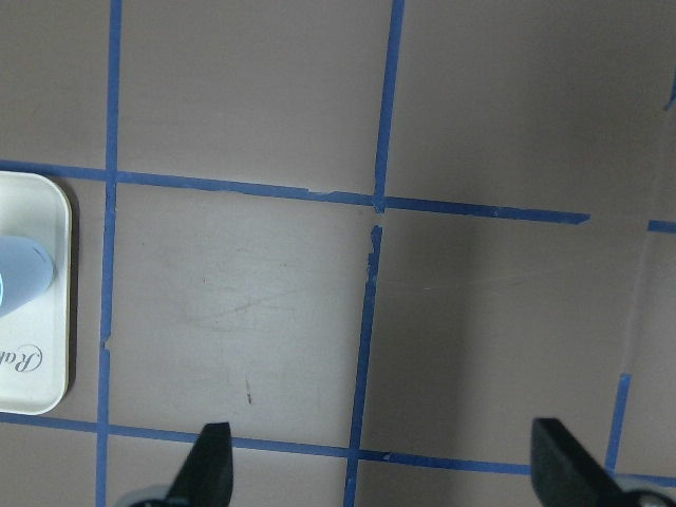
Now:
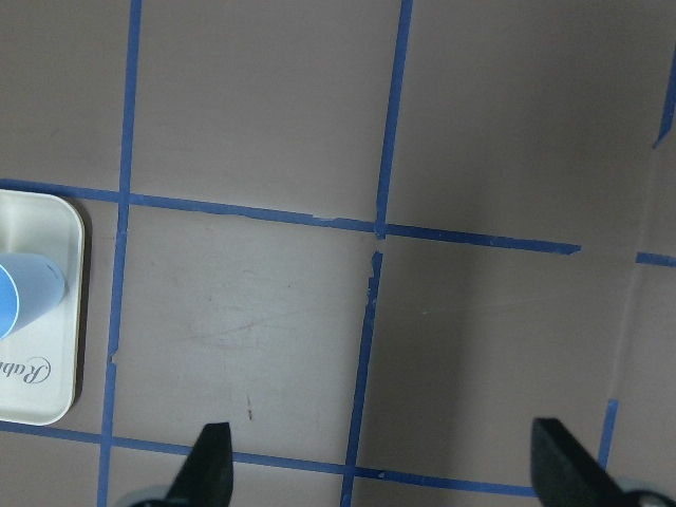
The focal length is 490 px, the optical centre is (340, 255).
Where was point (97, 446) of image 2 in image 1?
[94, 435]
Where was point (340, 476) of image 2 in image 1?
[344, 460]
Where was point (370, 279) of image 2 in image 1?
[369, 255]
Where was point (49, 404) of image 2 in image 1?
[41, 392]
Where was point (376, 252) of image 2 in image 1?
[375, 227]
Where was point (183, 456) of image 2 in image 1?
[182, 447]
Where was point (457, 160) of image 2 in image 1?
[459, 127]
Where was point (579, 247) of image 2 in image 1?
[587, 216]
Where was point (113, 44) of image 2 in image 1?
[94, 15]
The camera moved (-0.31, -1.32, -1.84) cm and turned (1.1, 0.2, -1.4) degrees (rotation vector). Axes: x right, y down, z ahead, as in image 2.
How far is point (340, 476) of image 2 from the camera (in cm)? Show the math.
Match in image 1: (344, 460)
Lens distortion: small
Corrected for the turn = (344, 460) rotated by (-1.1, -0.2, 1.4) degrees = (337, 471)
Parallax in y = 471 − 476 = -5 px, too small to triangulate
Depth ≈ 48.1 cm
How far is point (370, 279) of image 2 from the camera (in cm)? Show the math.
Match in image 1: (369, 255)
Lens distortion: small
Corrected for the turn = (369, 255) rotated by (-1.1, -0.2, 1.4) degrees = (367, 265)
Parallax in y = 265 − 279 = -14 px
Pixels from centre = 265 − 255 = 10 px
Depth = (focal length × move down − pixels from centre × move ahead) / parallax = (490 × (-1.32) − 10 × (-1.84)) / (-14) = (-646.8 − (-18.4)) / (-14) = -628.4 / (-14) = 44.9 cm
